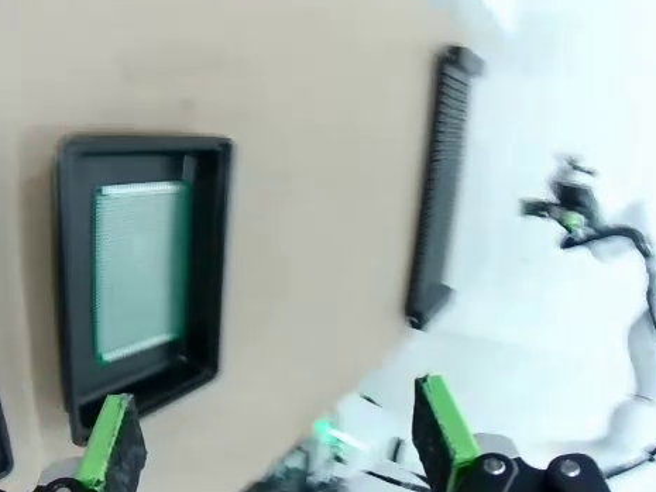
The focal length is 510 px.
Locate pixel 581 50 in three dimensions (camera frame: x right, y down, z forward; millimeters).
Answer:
(968, -730, 1669)

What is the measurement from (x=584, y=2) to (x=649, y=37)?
283mm

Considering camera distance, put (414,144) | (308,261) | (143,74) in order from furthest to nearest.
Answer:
(414,144)
(308,261)
(143,74)

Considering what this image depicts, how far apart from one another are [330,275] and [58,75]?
40.2cm

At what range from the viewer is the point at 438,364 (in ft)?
6.98

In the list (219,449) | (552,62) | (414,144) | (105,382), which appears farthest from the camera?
(552,62)

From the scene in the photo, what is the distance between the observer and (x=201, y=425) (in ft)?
1.41

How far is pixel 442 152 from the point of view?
2.678ft

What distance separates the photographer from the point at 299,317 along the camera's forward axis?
0.55 m

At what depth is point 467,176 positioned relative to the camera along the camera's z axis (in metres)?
1.97

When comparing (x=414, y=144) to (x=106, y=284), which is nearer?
(x=106, y=284)

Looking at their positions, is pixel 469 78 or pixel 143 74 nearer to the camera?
pixel 143 74

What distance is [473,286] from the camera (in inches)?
79.85

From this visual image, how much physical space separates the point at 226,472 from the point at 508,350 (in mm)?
1736

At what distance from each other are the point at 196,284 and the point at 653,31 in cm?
193.6

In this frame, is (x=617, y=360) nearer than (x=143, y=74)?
No

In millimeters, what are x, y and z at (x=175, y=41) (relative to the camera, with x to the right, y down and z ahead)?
(-101, -138, 314)

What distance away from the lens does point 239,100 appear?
1.263 feet

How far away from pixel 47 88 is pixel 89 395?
7.88 inches

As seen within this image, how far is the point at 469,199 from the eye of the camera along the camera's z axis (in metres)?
1.98

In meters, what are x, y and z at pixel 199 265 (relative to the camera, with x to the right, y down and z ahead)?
(-0.094, 0.015, 0.368)

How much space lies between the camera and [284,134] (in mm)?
451

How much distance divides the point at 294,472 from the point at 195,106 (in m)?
0.82
